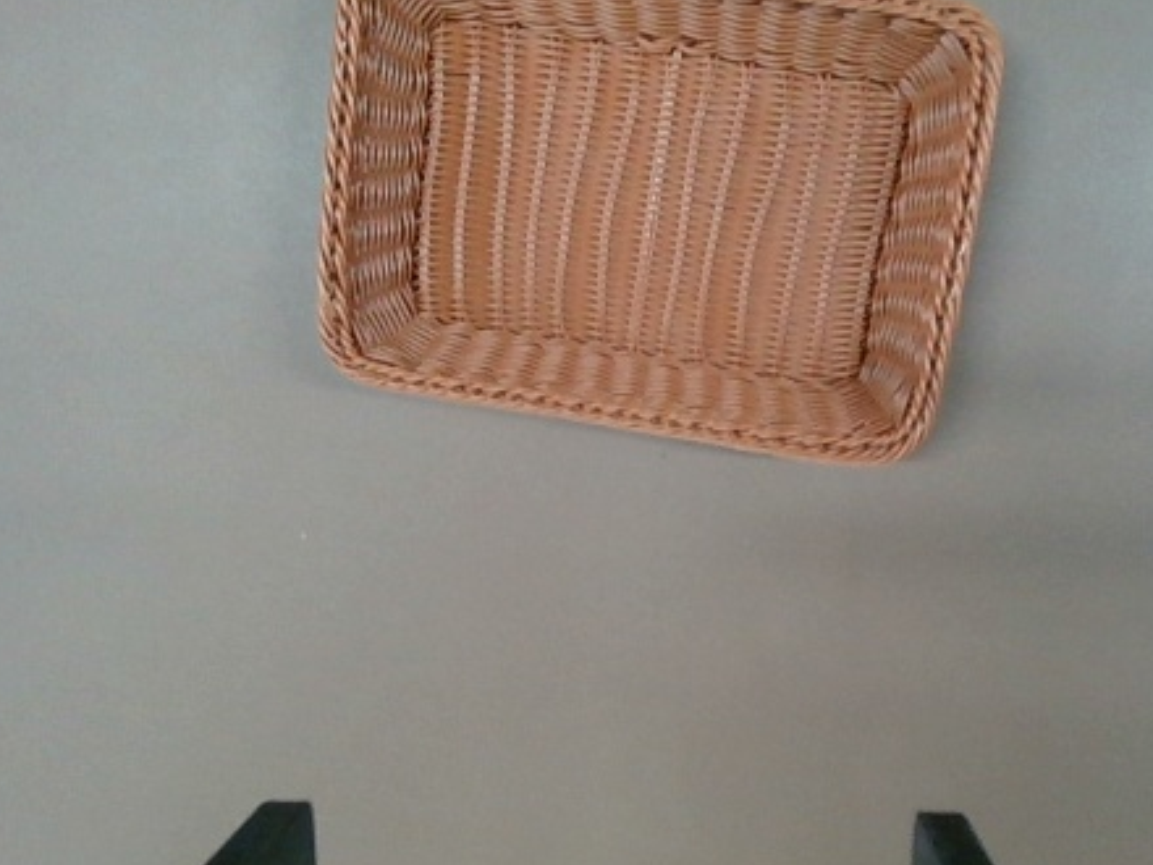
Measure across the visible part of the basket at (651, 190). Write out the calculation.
Physical span ≈ 34.6 cm
Edges: (329, 135), (970, 243)
Span in the image = sqrt((970 - 329)^2 + (243 - 135)^2) = 650 px
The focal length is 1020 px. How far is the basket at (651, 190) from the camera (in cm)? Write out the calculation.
Depth = focal length * physical span / span in the image = 1020 * 34.6 / 650 = 54.3 cm
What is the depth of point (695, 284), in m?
0.60
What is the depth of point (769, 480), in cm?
63.2
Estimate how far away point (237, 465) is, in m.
0.64
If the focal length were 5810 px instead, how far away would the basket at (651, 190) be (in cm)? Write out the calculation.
Depth = focal length * physical span / span in the image = 5810 * 34.6 / 650 = 309.3 cm
